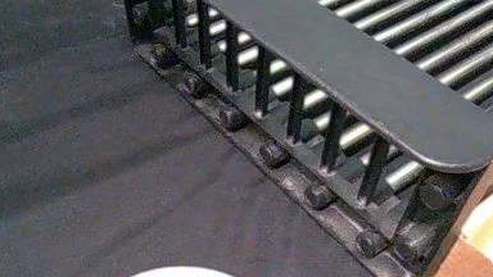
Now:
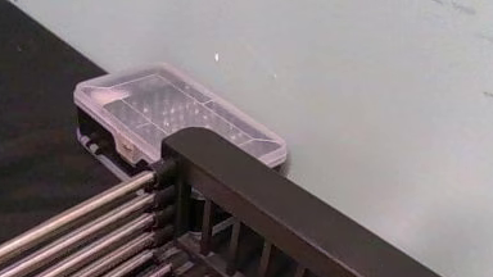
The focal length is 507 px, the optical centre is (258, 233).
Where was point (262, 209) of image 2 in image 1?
out of view
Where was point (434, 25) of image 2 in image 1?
out of view
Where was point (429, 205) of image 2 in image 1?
out of view
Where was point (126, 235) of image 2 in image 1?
out of view
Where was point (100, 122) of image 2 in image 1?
out of view
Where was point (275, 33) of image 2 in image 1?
out of view
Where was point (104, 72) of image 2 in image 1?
out of view
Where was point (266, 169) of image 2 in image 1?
out of view
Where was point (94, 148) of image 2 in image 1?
out of view
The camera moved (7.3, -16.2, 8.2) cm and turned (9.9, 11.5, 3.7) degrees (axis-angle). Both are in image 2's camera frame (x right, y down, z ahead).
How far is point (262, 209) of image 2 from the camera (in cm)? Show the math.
Match in image 1: out of view, so can't triangulate
Depth ≈ 25.9 cm
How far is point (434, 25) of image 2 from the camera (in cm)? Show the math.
Match in image 1: out of view, so can't triangulate
Depth ≈ 27.2 cm
